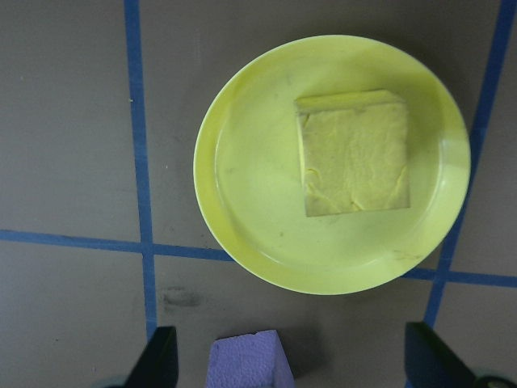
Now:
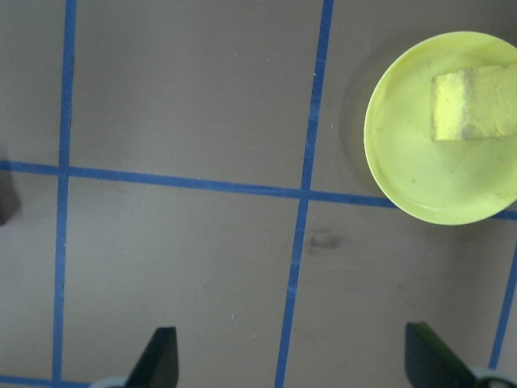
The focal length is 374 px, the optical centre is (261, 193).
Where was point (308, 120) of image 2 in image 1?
[135, 161]
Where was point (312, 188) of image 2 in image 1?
[155, 241]
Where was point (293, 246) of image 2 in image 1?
[145, 304]
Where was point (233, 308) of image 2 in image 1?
[93, 361]
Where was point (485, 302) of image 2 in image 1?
[387, 367]
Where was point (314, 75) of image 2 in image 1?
[131, 101]
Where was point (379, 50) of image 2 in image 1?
[216, 61]
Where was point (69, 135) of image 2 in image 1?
out of view
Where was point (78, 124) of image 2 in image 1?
out of view
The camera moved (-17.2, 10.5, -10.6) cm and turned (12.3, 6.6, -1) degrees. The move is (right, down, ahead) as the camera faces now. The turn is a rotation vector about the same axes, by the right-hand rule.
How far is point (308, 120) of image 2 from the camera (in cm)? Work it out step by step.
Match in image 1: (135, 161)
Lens distortion: small
Without the rotation = (135, 161) rotated by (-12.3, -6.6, 1) degrees = (84, 239)
Parallax in x = 84 − 308 = -224 px
Pixels from centre = 84 − 261 = -177 px
Depth = (focal length × move right − pixels from centre × move ahead) ÷ parallax = (374 × (-17.2) − (-177) × (-10.6)) ÷ (-224) = (-6432.8 − 1876.2) ÷ (-224) = -8309 ÷ (-224) = 37.1 cm
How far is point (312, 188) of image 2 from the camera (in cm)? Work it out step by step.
Match in image 1: (155, 241)
Lens distortion: small
Without the rotation = (155, 241) rotated by (-12.3, -6.6, 1) degrees = (98, 328)
Parallax in x = 98 − 312 = -214 px
Pixels from centre = 98 − 261 = -163 px
Depth = (focal length × move right − pixels from centre × move ahead) ÷ parallax = (374 × (-17.2) − (-163) × (-10.6)) ÷ (-214) = (-6432.8 − 1727.8) ÷ (-214) = -8160.6 ÷ (-214) = 38.1 cm
